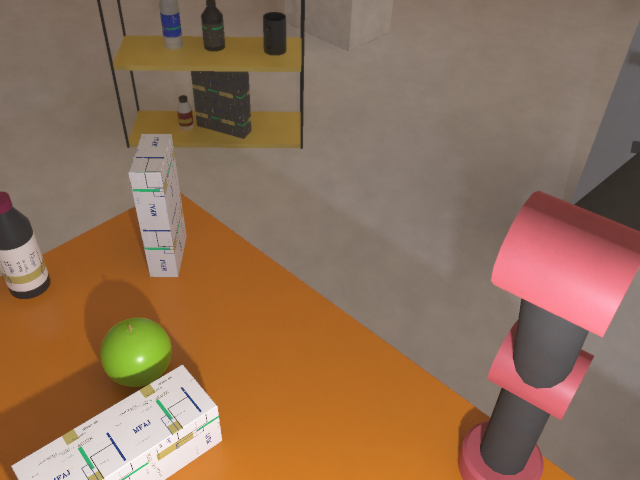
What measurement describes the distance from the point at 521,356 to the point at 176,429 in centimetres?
35.1

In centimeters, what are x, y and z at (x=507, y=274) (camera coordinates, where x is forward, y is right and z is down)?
(38.3, 11.1, 2.0)

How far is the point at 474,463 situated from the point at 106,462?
0.373 metres

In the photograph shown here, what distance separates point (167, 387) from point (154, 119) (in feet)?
5.864

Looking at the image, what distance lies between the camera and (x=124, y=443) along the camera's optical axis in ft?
2.108

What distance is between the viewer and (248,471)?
0.699m

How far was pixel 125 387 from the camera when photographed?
773 millimetres

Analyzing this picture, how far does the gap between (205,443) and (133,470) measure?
3.46 inches

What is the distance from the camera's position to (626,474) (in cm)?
137.9

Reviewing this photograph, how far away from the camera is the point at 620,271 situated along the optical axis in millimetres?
350

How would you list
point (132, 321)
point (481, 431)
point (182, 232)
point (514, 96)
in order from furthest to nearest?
point (514, 96) → point (182, 232) → point (132, 321) → point (481, 431)

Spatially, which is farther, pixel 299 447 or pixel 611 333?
pixel 611 333

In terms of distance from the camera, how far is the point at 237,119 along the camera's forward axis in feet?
7.226

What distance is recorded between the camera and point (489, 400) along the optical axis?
4.940ft

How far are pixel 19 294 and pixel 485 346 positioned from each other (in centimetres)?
113.3

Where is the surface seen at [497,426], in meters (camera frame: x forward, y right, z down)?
(0.633, 0.174, 0.183)

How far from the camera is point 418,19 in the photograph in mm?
3066

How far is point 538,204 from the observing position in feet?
1.249

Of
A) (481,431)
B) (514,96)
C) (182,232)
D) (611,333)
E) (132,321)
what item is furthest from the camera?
(514,96)

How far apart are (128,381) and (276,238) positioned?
3.858 feet

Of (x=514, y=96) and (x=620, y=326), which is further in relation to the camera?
(x=514, y=96)

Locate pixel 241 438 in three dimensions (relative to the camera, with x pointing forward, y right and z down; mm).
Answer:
(728, -89, 224)

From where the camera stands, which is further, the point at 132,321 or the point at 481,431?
the point at 132,321
